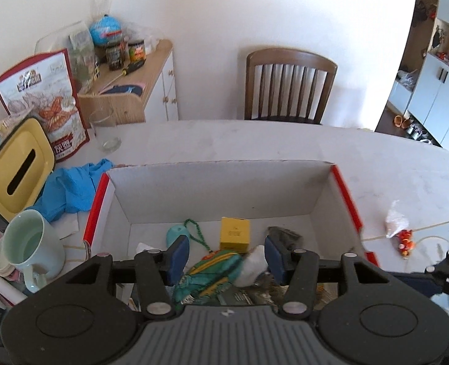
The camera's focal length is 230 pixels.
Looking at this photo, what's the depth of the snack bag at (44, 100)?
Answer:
317 millimeters
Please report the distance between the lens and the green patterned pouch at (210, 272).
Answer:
206 millimeters
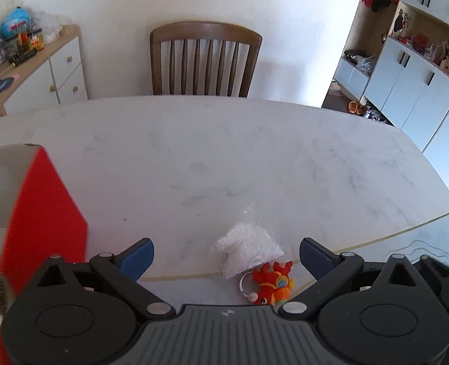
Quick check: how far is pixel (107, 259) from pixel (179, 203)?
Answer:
151 millimeters
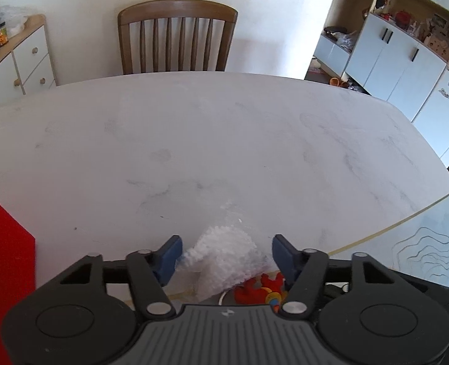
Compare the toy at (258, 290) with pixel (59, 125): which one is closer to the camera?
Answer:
the toy at (258, 290)
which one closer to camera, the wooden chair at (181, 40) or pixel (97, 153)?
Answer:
pixel (97, 153)
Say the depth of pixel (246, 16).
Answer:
816 millimeters
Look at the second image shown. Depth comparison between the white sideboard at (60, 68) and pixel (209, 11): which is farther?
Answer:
pixel (209, 11)
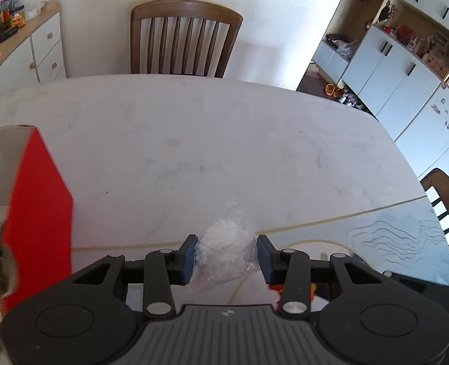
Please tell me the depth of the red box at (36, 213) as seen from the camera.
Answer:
121 millimeters
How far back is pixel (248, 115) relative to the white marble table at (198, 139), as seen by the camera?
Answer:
57 millimeters
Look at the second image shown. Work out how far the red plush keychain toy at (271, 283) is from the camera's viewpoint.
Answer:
180 millimeters
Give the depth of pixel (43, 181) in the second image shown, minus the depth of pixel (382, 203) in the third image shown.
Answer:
-108 millimeters
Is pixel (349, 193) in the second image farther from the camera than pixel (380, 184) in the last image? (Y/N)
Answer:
N
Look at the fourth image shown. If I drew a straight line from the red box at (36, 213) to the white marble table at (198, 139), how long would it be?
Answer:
222 millimeters
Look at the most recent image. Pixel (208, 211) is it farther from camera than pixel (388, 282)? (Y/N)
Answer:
Y
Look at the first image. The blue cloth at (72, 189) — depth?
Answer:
311 millimeters
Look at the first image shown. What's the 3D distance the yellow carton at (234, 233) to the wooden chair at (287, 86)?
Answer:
1001 millimeters
